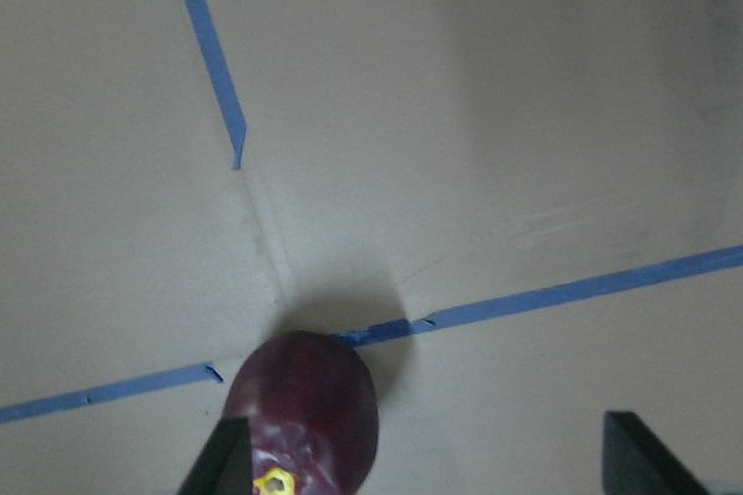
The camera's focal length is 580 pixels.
Which direction and how far sideways to align the fingertips with the maroon apple seen at (x=304, y=389) in mm? Answer: Left by 44 millimetres.
What's the along-axis gap between the gripper tips and the maroon apple seen at (x=304, y=389) in mm? Answer: 85 millimetres.
